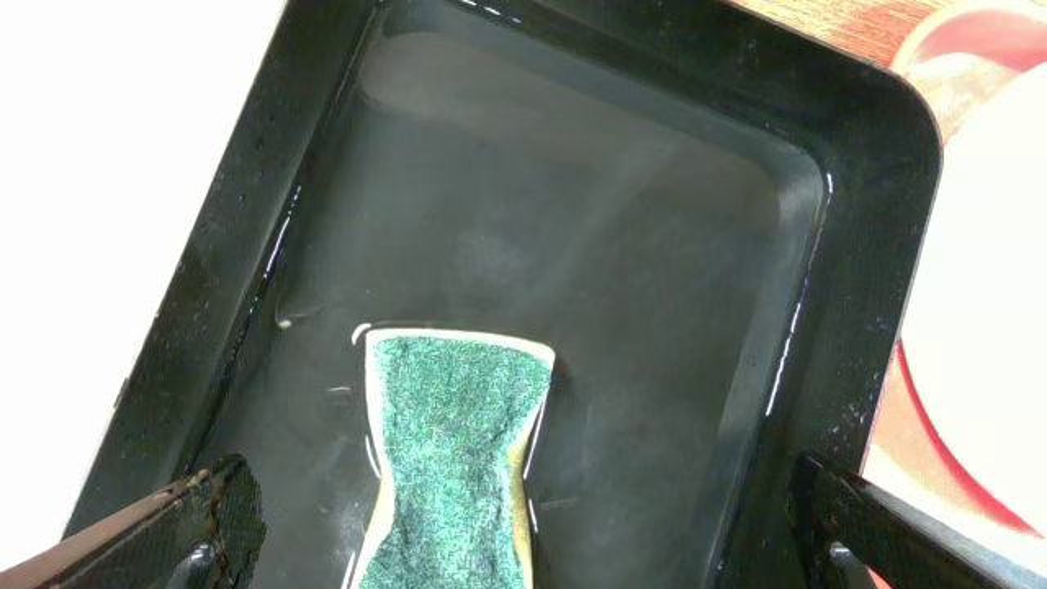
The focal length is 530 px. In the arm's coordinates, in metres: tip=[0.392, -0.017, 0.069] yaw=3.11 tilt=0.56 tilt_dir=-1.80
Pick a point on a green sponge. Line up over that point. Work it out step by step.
Green sponge: at (455, 382)
Going straight down, the gripper lands at: (497, 435)
Gap right in the image ≈ -0.011 m
Gap up in the image ≈ 0.015 m
Image right, in the arm's axes = (cos(yaw), sin(yaw)) = (cos(3.11), sin(3.11)) = (-1.000, 0.032)
Image up, in the arm's axes = (-sin(yaw), cos(yaw)) = (-0.032, -1.000)
Move = gap right × image right + gap up × image up = -0.011 × (-1.000, 0.032) + 0.015 × (-0.032, -1.000) = (0.011, -0.015) m
New position = tip + move = (0.392, -0.017) + (0.011, -0.015) = (0.403, -0.032) m
Length of the move = √(0.011² + (-0.015)²) = 0.019 m
Lined up before moving (within 0.02 m)? 0.019 < 0.02, so yes
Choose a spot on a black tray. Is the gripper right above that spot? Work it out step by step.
Black tray: at (615, 180)
Going straight down, the gripper lands at: (497, 435)
Gap right in the image ≈ 0.041 m
Gap up in the image ≈ 0.082 m
Image right, in the arm's axes = (cos(yaw), sin(yaw)) = (cos(3.11), sin(3.11)) = (-1.000, 0.032)
Image up, in the arm's axes = (-sin(yaw), cos(yaw)) = (-0.032, -1.000)
Move = gap right × image right + gap up × image up = 0.041 × (-1.000, 0.032) + 0.082 × (-0.032, -1.000) = (-0.044, -0.081) m
New position = tip + move = (0.392, -0.017) + (-0.044, -0.081) = (0.348, -0.098) m
Length of the move = √((-0.044)² + (-0.081)²) = 0.092 m
Lined up (within 0.02 m)? 0.092 ≥ 0.02, so no
